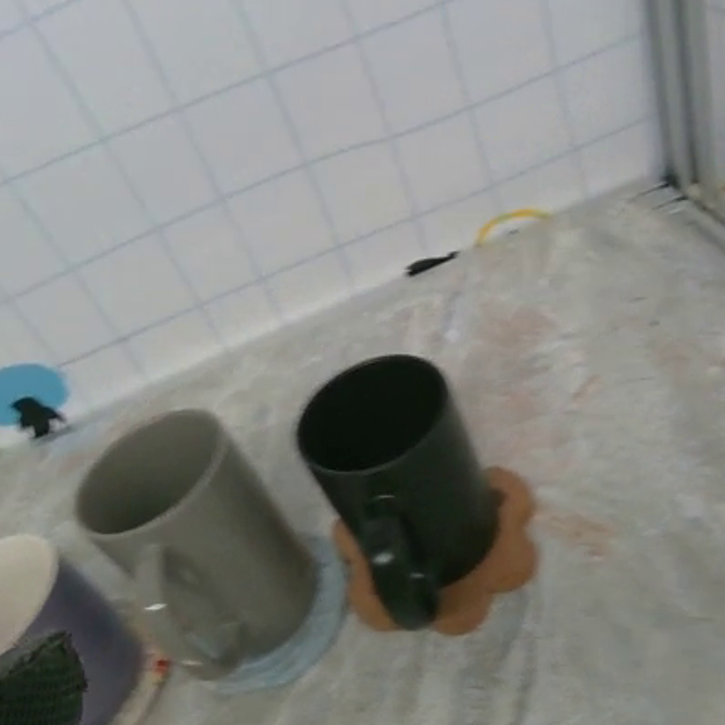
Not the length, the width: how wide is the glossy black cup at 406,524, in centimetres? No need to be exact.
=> Something like 7 cm.
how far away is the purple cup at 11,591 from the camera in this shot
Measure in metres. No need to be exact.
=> 0.38 m or so.
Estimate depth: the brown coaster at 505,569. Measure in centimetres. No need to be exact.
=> 37 cm.
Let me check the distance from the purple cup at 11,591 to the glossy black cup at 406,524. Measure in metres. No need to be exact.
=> About 0.22 m apart.
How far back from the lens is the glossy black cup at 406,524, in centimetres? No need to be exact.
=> Its depth is about 33 cm.
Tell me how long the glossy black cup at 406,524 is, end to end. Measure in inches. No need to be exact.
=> Around 5 in long.
